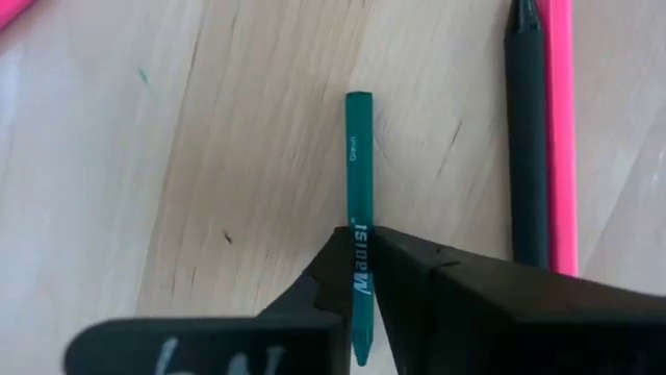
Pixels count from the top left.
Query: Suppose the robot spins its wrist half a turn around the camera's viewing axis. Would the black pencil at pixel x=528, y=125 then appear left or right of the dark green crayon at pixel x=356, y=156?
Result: left
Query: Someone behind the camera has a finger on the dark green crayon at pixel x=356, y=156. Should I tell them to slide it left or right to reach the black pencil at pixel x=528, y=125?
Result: right
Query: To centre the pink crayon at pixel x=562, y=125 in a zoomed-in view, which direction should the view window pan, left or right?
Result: right
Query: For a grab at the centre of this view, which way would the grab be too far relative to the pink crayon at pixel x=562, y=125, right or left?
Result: left
